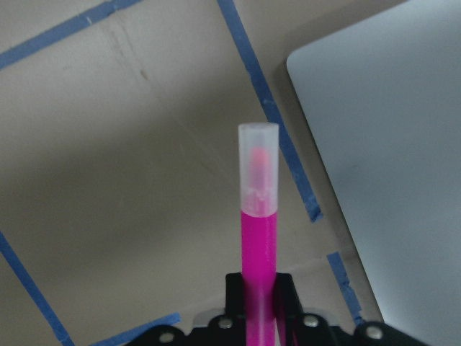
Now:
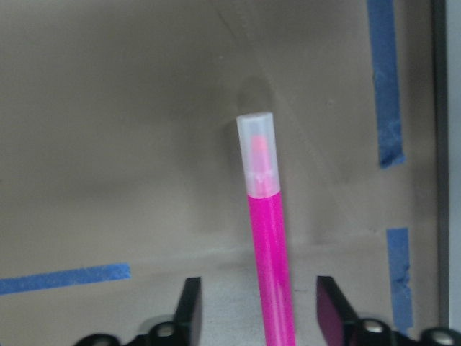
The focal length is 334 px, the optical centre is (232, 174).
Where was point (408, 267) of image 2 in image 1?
[346, 274]
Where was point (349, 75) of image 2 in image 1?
[279, 178]
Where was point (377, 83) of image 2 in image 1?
[295, 179]
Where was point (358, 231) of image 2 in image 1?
[310, 260]
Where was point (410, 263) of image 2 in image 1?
[346, 272]
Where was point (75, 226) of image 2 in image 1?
[142, 297]
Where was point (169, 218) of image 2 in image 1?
[198, 278]
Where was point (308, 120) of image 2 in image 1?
hidden
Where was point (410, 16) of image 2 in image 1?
[302, 143]
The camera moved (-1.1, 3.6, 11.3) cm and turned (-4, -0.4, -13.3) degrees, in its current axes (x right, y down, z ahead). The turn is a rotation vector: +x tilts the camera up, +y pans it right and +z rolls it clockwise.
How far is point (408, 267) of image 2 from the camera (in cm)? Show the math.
Same point in image 1: (346, 274)
Lens distortion: small
Without the rotation = (346, 274) rotated by (4, 0.4, 13.3) degrees = (323, 273)
Shift in x = 323 − 408 = -85 px
Pixels from centre = 323 − 232 = 91 px
Depth = (focal length × move right − pixels from centre × move ahead) ÷ shift = (334 × (-1.1) − 91 × 11.3) ÷ (-85) = (-367.4 − 1028.3) ÷ (-85) = -1395.7 ÷ (-85) = 16.4 cm
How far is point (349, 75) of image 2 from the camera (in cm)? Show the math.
Same point in image 1: (279, 178)
Lens distortion: small
Without the rotation = (279, 178) rotated by (4, 0.4, 13.3) degrees = (282, 166)
Shift in y = 166 − 75 = 91 px
Pixels from centre = 166 − 174 = -8 px
Depth = (focal length × move down − pixels from centre × move ahead) ÷ shift = (334 × 3.6 − (-8) × 11.3) ÷ 91 = (1202.4 − (-90.4)) ÷ 91 = 1292.8 ÷ 91 = 14.2 cm
